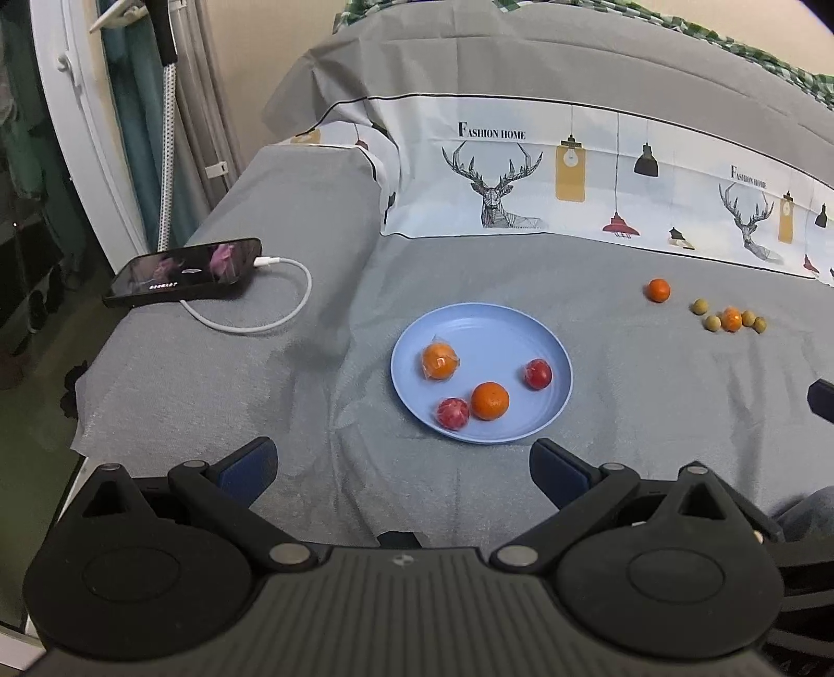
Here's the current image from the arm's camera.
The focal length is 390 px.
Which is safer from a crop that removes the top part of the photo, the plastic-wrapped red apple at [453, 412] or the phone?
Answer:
the plastic-wrapped red apple
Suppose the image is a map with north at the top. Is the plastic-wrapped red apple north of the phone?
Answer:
no
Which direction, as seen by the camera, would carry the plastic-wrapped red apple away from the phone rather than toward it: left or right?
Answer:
right
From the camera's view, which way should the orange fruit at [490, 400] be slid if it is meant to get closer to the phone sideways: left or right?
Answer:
left
